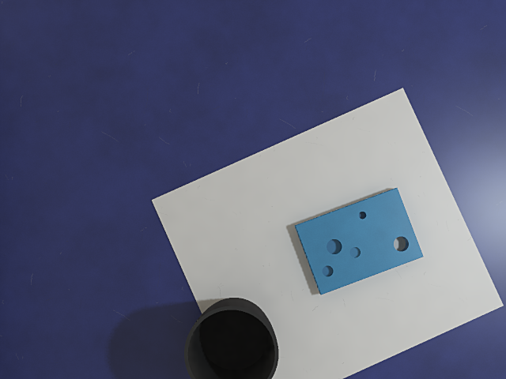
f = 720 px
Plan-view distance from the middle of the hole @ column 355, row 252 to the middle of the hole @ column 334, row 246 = 21 millimeters
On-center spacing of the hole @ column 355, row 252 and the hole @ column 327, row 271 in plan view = 32 millimeters
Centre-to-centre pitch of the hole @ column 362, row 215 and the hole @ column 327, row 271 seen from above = 64 millimeters
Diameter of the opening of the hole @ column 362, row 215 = 7 millimeters
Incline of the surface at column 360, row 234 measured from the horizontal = 0 deg
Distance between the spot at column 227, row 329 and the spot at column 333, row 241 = 136 millimeters
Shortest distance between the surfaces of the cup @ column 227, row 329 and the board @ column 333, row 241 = 56 millimeters
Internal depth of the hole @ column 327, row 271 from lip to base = 6 millimeters
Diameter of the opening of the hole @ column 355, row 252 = 10 millimeters
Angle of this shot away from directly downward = 3 deg
